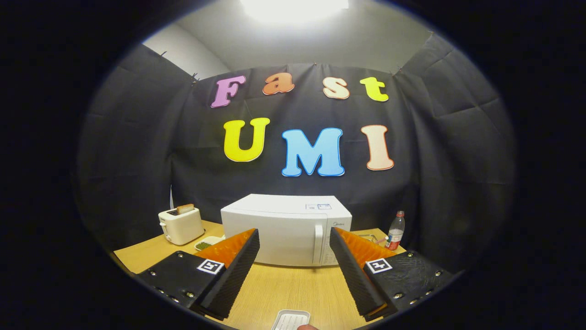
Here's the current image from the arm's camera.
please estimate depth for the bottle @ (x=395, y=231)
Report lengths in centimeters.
39.8 centimeters
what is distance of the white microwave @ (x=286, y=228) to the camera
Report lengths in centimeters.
37.9 centimeters
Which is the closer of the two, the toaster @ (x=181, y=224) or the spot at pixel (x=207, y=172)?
the toaster @ (x=181, y=224)
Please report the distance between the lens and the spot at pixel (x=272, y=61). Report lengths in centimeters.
168.3 centimeters
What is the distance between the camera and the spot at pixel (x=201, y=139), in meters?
0.835 meters
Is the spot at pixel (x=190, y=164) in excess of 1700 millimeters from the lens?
no
